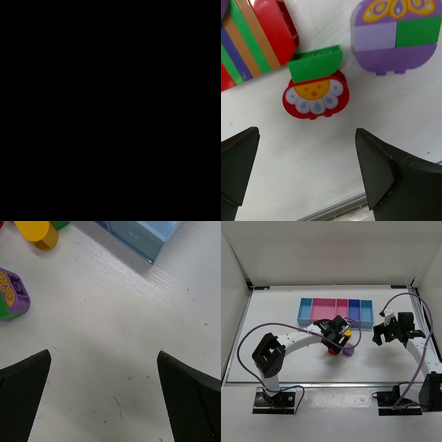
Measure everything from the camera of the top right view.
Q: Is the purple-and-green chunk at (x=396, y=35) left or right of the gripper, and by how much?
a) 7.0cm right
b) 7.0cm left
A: a
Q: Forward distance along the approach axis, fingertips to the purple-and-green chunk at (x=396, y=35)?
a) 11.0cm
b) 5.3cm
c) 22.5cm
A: b
